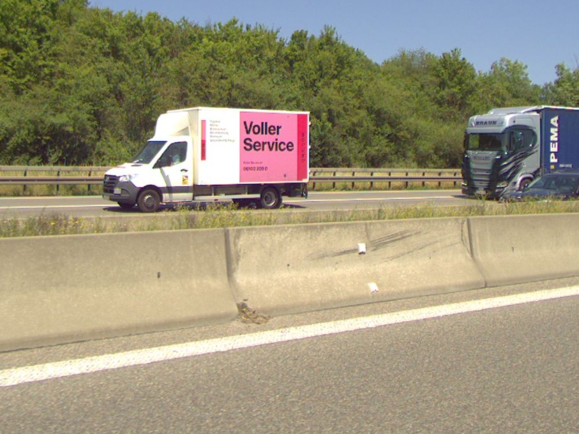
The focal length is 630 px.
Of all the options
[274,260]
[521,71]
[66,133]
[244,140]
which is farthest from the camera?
[521,71]

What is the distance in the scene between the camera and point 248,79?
42504 mm

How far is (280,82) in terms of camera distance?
4735 cm

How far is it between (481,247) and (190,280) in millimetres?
4101

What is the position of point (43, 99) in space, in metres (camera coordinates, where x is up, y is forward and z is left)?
(6.60, 35.17, 14.43)

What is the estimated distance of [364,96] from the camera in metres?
51.6

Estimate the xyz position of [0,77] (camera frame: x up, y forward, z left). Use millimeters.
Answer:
(7612, 33939, 16570)

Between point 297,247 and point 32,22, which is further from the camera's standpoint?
point 32,22

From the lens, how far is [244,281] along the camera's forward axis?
19.9 feet

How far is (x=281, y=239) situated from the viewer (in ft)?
21.1

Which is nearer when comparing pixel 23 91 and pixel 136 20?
pixel 23 91

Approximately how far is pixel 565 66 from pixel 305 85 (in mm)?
46105

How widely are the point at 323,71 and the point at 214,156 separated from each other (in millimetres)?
32949

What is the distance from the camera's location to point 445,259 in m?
7.80

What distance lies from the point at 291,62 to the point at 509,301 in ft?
153

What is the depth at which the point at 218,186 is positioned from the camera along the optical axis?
20.4 m

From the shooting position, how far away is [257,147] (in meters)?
20.4

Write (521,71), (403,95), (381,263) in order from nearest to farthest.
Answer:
(381,263) → (403,95) → (521,71)

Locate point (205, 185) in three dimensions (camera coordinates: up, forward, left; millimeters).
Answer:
(968, 19985, 2715)

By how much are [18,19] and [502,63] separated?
60.5 meters

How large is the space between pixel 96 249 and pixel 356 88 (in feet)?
162

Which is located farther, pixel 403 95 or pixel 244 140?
pixel 403 95

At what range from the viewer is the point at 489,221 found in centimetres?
843
